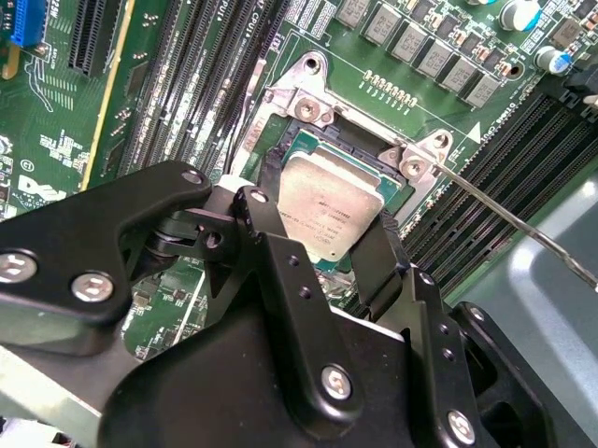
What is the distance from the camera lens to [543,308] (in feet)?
0.484

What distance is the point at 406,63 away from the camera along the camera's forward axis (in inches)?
4.72

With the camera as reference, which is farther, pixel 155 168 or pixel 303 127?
pixel 303 127

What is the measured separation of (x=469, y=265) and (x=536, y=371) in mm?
51

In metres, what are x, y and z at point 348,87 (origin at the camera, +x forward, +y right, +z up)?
(0.130, 0.018, 0.047)

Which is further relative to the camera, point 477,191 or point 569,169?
point 569,169

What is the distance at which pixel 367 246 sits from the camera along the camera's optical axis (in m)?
0.145

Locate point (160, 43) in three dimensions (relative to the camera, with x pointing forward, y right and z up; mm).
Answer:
(121, -45, 59)

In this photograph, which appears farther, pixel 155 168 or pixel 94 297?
pixel 155 168

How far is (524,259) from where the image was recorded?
0.539ft

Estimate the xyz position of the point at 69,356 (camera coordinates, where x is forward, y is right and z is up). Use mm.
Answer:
(60, -37, -22)

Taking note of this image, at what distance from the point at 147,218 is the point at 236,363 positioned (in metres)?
0.041

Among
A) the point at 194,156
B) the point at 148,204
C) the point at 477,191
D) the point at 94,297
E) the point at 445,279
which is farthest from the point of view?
the point at 445,279

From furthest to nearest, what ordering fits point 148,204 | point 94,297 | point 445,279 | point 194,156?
1. point 445,279
2. point 194,156
3. point 148,204
4. point 94,297

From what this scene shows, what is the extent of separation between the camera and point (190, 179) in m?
0.103

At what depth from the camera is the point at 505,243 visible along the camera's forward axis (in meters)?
0.165

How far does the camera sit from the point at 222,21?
0.387ft

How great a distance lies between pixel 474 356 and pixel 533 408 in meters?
0.019

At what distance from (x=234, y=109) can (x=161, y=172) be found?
0.045 meters

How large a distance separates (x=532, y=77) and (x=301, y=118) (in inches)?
3.21

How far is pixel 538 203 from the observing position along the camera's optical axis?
0.503ft

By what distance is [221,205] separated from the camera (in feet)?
0.372

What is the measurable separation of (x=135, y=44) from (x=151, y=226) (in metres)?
0.052
